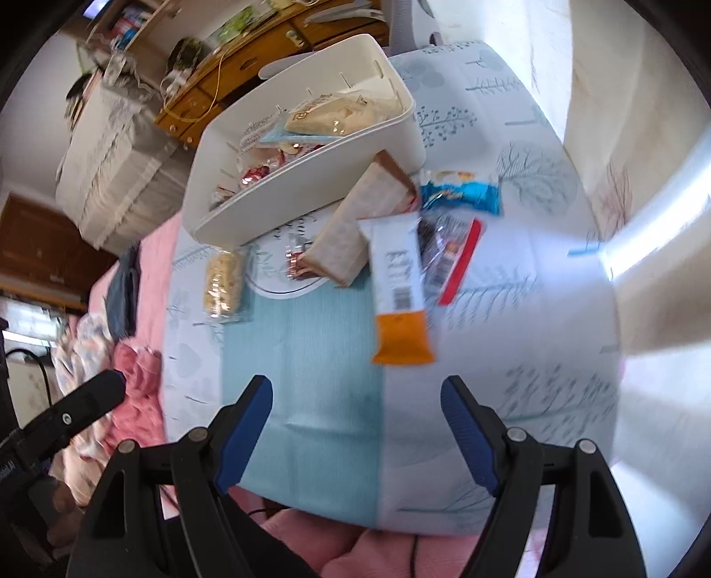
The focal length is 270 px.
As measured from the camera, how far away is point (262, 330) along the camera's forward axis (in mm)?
311

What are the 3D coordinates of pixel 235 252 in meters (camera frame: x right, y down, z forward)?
(-0.162, -0.071, 0.333)

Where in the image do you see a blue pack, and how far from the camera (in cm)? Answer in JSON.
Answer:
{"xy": [462, 191], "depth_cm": 21.8}

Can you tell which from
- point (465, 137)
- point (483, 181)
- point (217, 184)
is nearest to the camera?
point (483, 181)

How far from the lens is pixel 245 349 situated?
319mm

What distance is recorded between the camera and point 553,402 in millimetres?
175

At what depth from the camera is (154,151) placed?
949mm

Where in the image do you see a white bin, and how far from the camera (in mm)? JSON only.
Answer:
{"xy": [311, 187], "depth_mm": 258}

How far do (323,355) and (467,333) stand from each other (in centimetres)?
14.1

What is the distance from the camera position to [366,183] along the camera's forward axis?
0.737 ft

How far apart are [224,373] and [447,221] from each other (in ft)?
1.071

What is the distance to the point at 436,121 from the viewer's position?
26.4cm

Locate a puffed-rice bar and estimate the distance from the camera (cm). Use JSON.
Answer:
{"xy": [223, 283], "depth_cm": 31.8}

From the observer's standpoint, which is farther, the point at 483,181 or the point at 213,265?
the point at 213,265

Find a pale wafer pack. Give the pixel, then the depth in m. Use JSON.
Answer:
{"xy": [351, 222], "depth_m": 0.234}

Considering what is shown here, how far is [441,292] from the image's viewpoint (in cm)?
23.1

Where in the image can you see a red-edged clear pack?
(453, 254)

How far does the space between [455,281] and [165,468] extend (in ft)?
0.775

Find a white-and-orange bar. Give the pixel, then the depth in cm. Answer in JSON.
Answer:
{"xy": [400, 294], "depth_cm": 21.8}

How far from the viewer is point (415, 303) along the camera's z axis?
0.712 feet

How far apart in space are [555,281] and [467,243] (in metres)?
0.090

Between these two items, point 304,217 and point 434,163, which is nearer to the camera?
point 434,163

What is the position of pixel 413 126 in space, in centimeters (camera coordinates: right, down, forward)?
(4.9, -15.5, 19.4)
